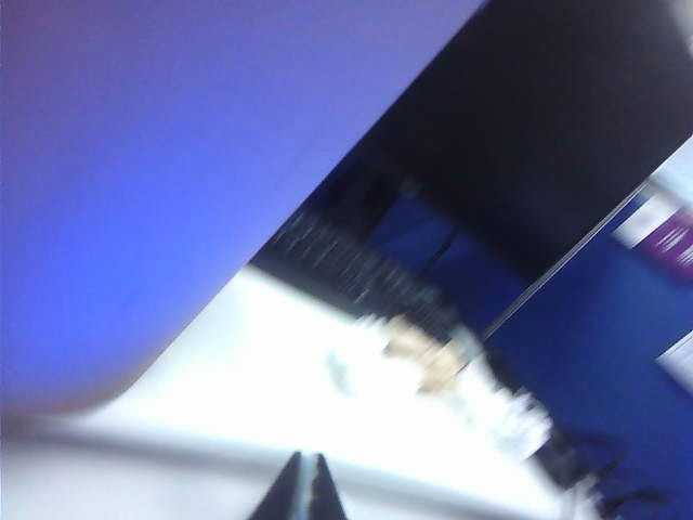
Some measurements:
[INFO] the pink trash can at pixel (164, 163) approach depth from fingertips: 9.5 centimeters.
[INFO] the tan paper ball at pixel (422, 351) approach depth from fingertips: 35.2 centimeters.
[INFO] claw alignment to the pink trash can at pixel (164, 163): 5.6 centimeters to the left, 2.8 centimeters up.
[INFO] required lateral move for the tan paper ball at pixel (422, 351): Right.
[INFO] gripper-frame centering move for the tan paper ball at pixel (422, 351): 7.8 centimeters to the right, 26.2 centimeters down.
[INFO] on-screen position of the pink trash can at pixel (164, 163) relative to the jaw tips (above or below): Above.
